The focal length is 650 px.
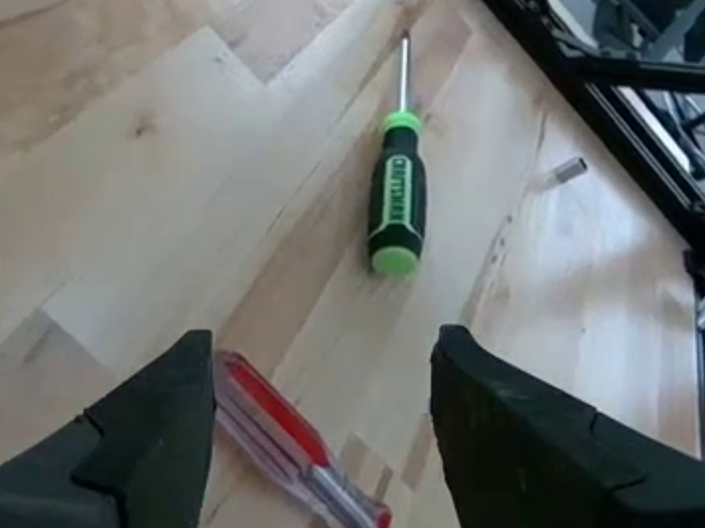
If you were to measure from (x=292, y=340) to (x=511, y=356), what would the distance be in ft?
0.529

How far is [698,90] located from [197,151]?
479 mm

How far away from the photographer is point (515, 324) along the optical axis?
409 mm

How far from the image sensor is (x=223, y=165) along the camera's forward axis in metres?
0.297

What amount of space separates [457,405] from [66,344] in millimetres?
164

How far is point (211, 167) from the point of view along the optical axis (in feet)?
0.955

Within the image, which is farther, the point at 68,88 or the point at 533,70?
the point at 533,70

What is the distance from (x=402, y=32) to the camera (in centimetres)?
46.9

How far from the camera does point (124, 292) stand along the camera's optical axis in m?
0.235

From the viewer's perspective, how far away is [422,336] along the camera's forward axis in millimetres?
344

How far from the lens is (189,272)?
0.852 feet

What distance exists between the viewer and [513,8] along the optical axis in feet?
1.957

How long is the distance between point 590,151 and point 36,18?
0.497 meters

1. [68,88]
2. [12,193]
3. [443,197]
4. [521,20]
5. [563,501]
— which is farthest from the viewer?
[521,20]

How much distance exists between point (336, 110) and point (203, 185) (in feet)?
0.396

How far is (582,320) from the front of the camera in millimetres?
468

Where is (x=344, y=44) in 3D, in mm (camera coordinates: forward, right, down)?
(410, -6, -140)

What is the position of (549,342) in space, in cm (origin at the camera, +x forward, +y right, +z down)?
(42.7, 12.2, 4.9)

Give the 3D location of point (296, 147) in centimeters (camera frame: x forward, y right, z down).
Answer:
(33.7, -3.0, -6.1)

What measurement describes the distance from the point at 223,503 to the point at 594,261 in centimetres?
38.3

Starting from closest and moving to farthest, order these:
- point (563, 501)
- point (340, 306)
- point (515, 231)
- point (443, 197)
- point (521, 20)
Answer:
point (563, 501)
point (340, 306)
point (443, 197)
point (515, 231)
point (521, 20)

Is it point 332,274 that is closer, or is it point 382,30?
point 332,274

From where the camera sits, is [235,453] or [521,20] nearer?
[235,453]
